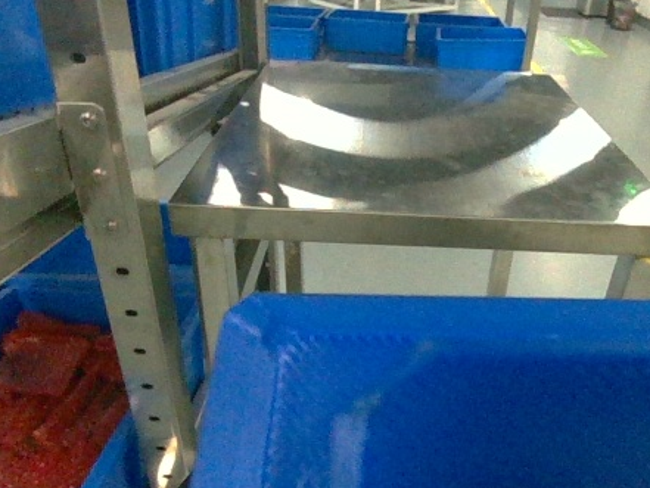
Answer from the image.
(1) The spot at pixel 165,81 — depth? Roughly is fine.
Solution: 76 centimetres.
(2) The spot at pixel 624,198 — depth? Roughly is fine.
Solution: 65 centimetres.
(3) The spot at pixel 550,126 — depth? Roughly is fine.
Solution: 86 centimetres.
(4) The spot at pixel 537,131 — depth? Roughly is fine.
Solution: 84 centimetres.
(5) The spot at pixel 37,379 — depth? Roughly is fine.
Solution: 96 centimetres.
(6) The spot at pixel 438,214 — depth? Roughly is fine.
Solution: 61 centimetres.
